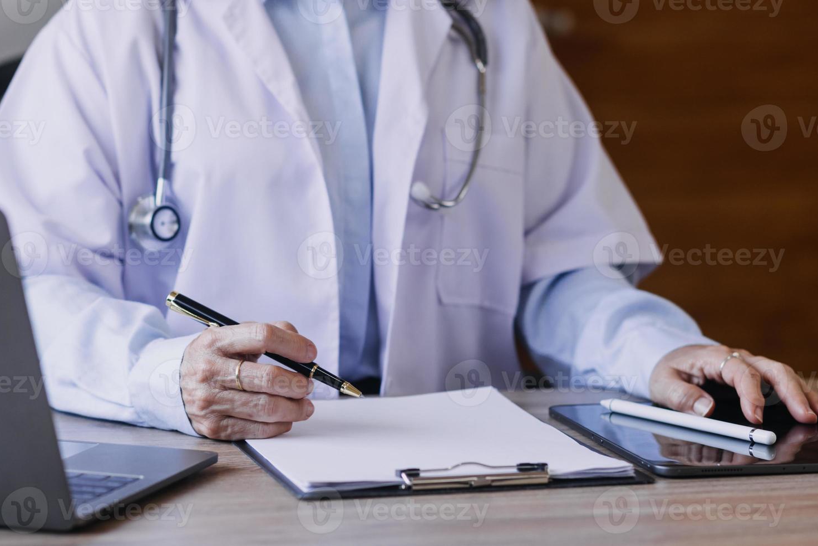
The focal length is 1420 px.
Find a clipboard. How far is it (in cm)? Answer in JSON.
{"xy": [453, 479], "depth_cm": 86.9}
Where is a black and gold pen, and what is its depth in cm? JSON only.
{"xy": [225, 321], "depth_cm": 103.1}
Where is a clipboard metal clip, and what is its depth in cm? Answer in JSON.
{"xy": [474, 479], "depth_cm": 87.1}
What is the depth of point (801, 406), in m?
1.042
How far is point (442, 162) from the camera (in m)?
1.374
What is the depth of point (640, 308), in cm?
128.9
